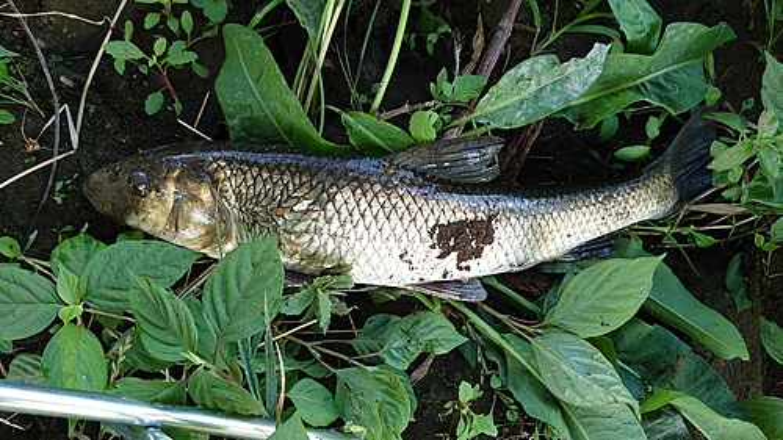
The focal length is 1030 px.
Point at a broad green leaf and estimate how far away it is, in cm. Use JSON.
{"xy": [652, 75], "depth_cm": 63.3}
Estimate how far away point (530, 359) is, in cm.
63.0
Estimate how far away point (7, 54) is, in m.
0.602
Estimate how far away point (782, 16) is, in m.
0.708
